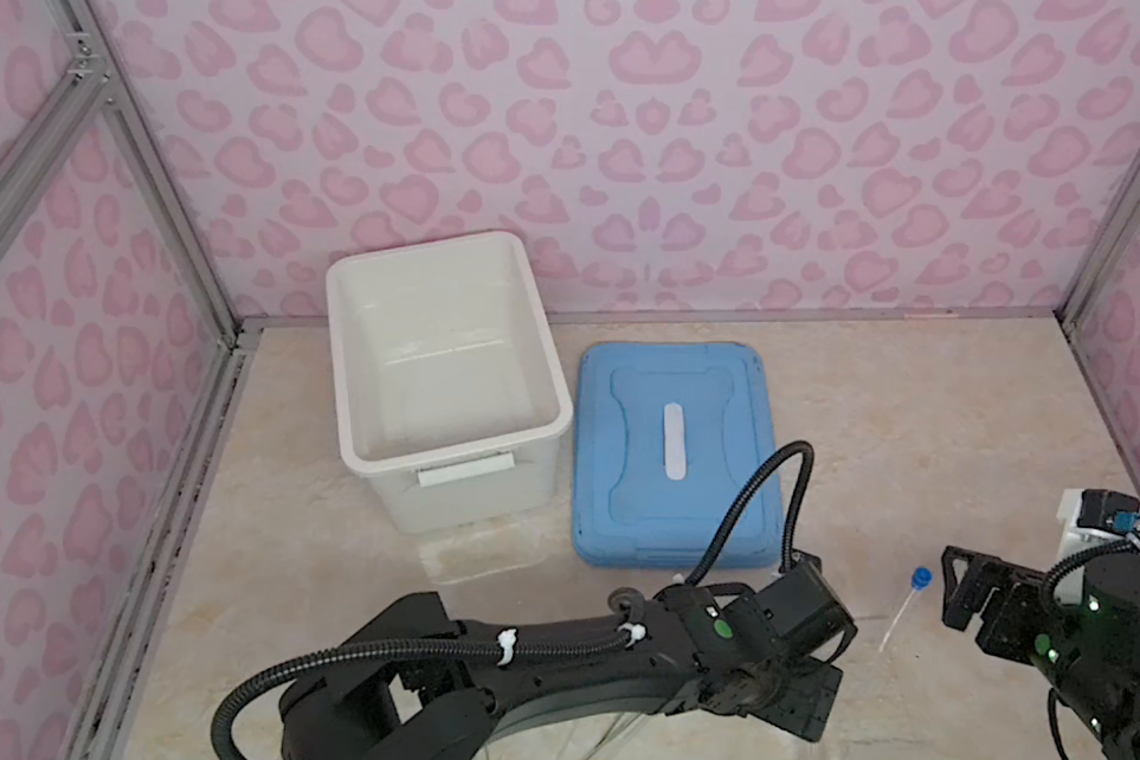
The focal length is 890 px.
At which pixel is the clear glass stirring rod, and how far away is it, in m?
(560, 751), 0.863 m
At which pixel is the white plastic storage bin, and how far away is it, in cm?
(449, 388), 115.4 cm
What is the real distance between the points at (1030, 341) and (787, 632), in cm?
75.7
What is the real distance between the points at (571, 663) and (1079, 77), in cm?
89.0
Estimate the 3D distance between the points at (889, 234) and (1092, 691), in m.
0.718
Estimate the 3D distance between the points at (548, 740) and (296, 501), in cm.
42.0
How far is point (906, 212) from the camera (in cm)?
113.9
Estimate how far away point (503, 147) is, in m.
1.065
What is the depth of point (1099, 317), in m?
1.227
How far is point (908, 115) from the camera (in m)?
1.030
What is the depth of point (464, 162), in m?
1.082
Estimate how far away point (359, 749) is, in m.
0.481
